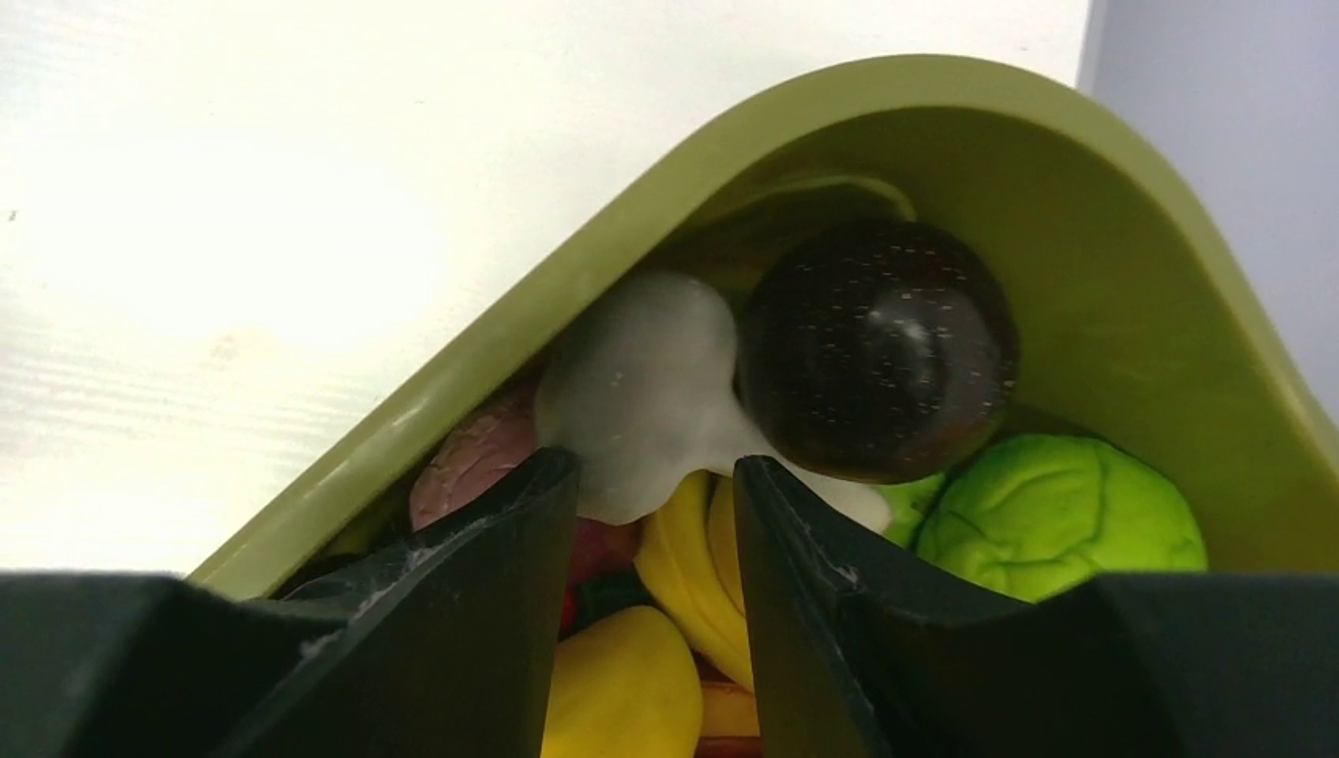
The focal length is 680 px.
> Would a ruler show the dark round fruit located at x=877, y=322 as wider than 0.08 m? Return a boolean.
false
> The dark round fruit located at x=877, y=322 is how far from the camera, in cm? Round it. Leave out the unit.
14
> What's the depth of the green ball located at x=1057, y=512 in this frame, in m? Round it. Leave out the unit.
0.17
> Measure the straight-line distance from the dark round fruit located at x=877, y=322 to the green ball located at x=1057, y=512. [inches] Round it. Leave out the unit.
3
